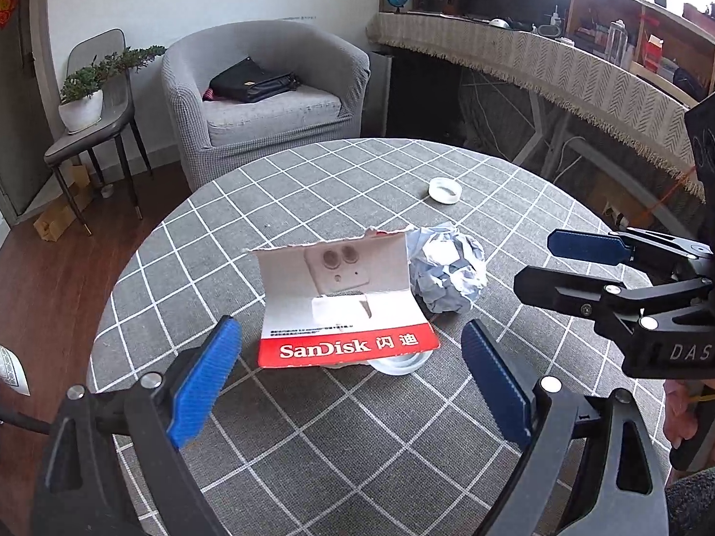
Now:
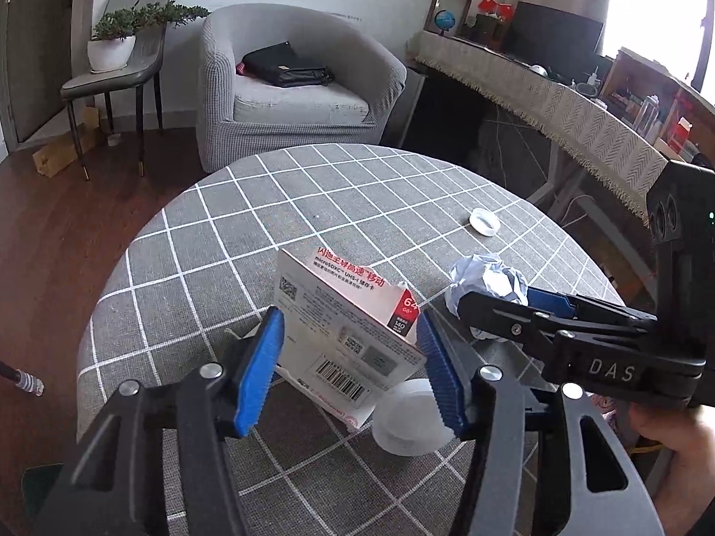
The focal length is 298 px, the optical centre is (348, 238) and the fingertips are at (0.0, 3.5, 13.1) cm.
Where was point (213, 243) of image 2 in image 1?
[179, 271]
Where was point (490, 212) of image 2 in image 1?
[452, 179]
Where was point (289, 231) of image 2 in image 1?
[243, 245]
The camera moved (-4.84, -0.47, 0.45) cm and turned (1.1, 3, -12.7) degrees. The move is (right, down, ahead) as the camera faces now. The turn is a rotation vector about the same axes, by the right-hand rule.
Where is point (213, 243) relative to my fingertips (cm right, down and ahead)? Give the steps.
Match in image 1: (179, 271)
Lens distortion: too large to triangulate
Estimated depth ≈ 18.0 cm
Right of the camera ≈ -8.8 cm
Down from the camera ≈ 0.3 cm
Offset = (right, down, depth) − fingertips = (-8.8, 0.3, 18.0) − (0.0, 3.5, 13.1) = (-8.8, -3.2, 4.9) cm
If I closed now, would that point be between the fingertips? no
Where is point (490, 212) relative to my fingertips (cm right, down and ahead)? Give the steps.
Match in image 1: (452, 179)
Lens distortion: too large to triangulate
Estimated depth ≈ 27.0 cm
Right of the camera ≈ 14.0 cm
Down from the camera ≈ -2.5 cm
Offset = (right, down, depth) − fingertips = (14.0, -2.5, 27.0) − (0.0, 3.5, 13.1) = (14.0, -6.0, 13.9) cm
If I closed now, would that point be between the fingertips? no
